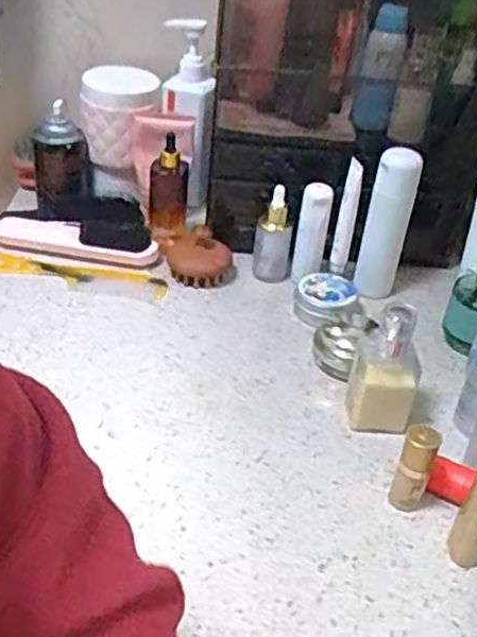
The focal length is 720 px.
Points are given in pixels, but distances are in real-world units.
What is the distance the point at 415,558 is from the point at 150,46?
0.701 meters

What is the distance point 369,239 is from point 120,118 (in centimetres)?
33.8

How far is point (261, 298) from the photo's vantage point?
0.817m

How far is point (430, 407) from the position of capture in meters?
0.689

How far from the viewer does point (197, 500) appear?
0.569 m

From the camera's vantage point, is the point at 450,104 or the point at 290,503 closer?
the point at 290,503

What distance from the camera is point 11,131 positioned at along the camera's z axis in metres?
0.976

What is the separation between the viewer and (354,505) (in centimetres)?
58.3

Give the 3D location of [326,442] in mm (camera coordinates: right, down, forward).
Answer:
(76, 108, 637)

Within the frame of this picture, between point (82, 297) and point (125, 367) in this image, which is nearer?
point (125, 367)

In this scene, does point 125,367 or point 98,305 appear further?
point 98,305

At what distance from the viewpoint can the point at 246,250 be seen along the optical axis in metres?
0.904

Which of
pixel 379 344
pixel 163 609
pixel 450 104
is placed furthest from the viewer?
pixel 450 104

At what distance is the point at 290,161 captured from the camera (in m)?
0.805

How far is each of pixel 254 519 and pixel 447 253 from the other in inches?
20.05

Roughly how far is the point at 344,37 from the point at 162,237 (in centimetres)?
33.8

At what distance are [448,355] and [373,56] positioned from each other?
35.8cm

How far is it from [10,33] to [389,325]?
67.3 centimetres

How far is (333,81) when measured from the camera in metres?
0.919

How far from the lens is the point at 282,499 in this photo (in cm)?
57.7

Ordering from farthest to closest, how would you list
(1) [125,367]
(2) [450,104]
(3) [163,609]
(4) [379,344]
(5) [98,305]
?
(2) [450,104] > (5) [98,305] > (1) [125,367] > (4) [379,344] > (3) [163,609]

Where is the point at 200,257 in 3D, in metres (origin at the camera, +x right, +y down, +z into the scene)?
(-0.044, -0.070, 0.818)

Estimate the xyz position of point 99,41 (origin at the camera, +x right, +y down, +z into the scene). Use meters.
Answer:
(-0.184, -0.367, 0.940)
